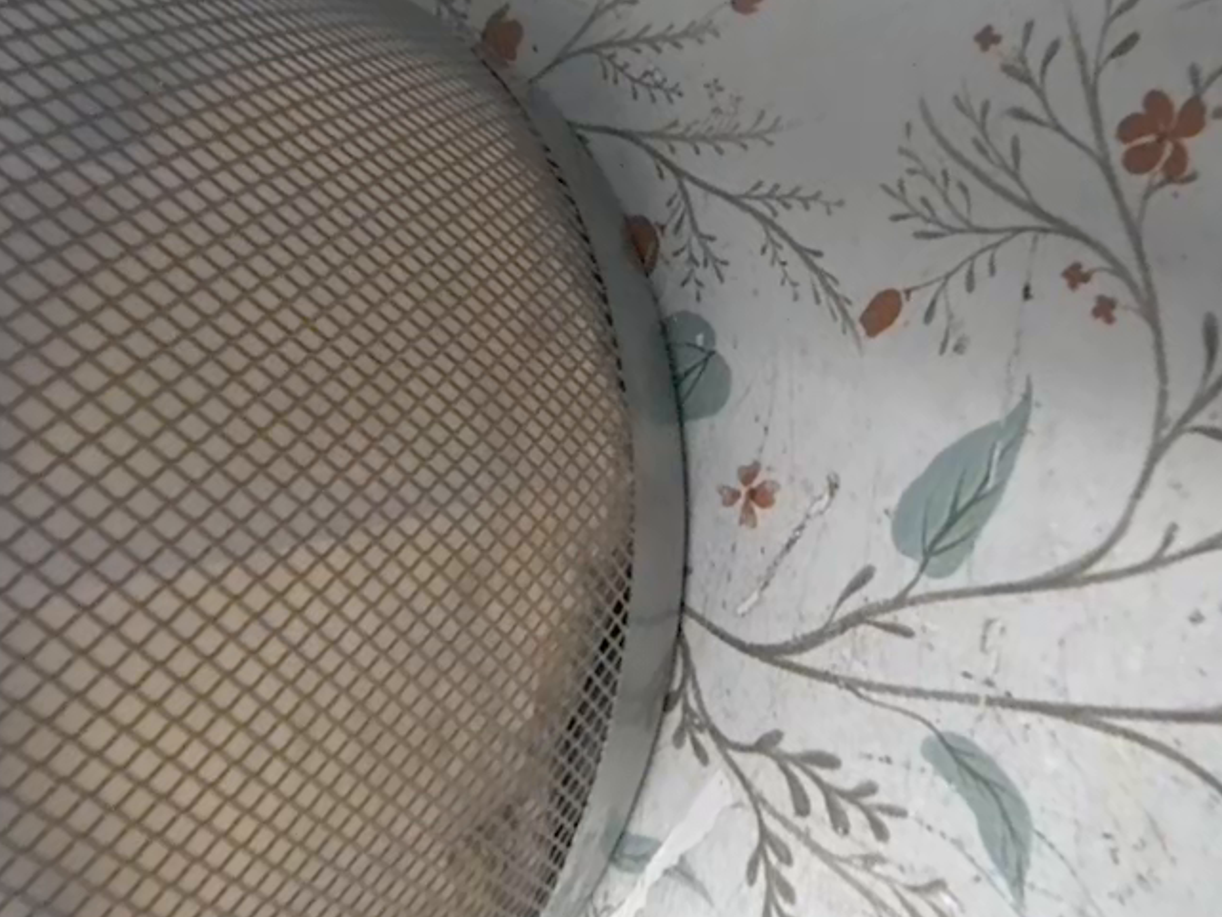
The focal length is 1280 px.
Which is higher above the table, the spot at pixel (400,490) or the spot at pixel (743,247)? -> spot at pixel (400,490)
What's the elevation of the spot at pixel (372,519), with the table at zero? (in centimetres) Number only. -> 6.9
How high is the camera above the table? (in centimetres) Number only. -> 19.2
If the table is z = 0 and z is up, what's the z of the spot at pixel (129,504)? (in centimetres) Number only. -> 10.2
